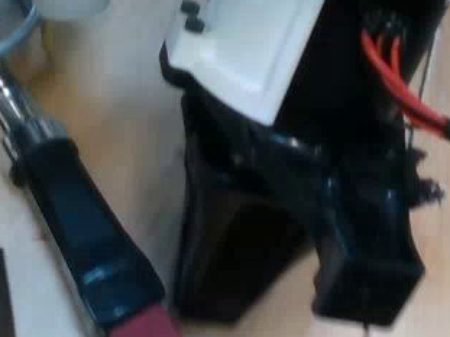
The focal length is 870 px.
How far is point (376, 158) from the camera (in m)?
0.224
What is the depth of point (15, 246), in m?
0.317
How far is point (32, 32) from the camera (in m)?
0.323
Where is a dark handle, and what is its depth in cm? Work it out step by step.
Pixel: (116, 279)
Edge pixels: (37, 146), (133, 314)
Apparent size = sqrt((133 - 37)^2 + (314 - 146)^2) = 193 px
Actual size ≈ 6.9 cm
Distance from the camera = focal length * actual size / apparent size = 870 * 6.9 / 193 = 31.1 cm
